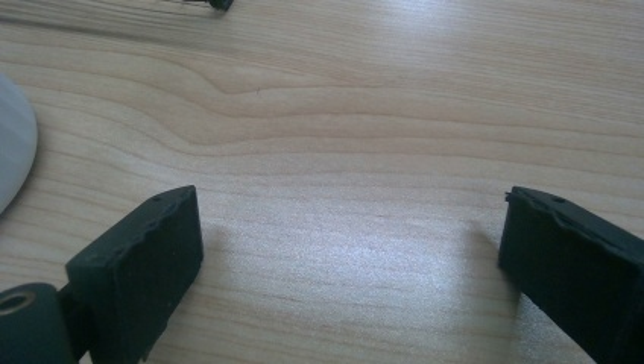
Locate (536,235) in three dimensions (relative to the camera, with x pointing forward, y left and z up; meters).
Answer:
(0.073, -0.048, -0.012)

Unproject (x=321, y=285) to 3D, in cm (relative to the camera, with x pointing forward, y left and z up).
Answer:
(9.6, 0.0, -3.0)

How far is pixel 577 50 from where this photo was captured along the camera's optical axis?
0.454 ft

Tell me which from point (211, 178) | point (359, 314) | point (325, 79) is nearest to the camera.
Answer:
point (359, 314)

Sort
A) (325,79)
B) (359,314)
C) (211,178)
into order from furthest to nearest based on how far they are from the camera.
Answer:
(325,79) > (211,178) > (359,314)

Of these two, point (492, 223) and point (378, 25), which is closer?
point (492, 223)

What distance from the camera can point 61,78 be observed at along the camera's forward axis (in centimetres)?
13.3

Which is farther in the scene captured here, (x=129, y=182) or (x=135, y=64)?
(x=135, y=64)

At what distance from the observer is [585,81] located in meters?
0.130

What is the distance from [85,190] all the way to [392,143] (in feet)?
0.348

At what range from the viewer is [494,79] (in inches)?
5.17

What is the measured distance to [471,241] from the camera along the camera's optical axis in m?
0.101

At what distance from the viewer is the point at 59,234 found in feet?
0.337

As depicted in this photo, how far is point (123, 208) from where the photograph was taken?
0.351 ft

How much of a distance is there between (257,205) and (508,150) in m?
0.089

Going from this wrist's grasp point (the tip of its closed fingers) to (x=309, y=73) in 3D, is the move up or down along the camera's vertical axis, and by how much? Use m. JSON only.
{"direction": "up", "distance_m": 0.050}

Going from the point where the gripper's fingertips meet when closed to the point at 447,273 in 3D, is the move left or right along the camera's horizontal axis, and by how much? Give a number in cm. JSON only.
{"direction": "right", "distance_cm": 2.8}

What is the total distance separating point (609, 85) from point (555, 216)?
99 millimetres

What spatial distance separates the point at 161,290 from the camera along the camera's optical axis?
0.223 ft

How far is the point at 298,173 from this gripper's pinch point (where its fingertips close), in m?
0.019

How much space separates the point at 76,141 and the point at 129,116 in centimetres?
2.0

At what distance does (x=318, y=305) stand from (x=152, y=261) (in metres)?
0.047

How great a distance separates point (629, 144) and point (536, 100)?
3.4 centimetres

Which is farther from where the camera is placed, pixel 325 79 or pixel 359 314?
pixel 325 79

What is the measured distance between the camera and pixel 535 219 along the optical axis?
7.3cm

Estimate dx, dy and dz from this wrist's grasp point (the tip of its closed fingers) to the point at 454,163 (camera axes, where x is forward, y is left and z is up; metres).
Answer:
(0.002, -0.037, 0.013)

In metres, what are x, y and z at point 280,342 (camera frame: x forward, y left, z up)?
(0.089, 0.011, -0.043)
